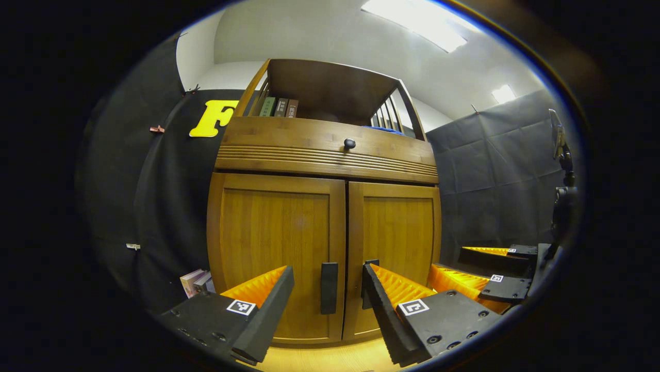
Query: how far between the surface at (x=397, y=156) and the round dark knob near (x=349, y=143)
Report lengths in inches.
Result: 5.3 inches
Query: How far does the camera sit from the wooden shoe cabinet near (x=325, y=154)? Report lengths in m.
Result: 0.340 metres
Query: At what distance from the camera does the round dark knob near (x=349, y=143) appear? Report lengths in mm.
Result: 337 millimetres
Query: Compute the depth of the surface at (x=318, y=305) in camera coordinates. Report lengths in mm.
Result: 263 millimetres
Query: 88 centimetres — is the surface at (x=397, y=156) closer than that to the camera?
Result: yep
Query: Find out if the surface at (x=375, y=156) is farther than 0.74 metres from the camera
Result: nope
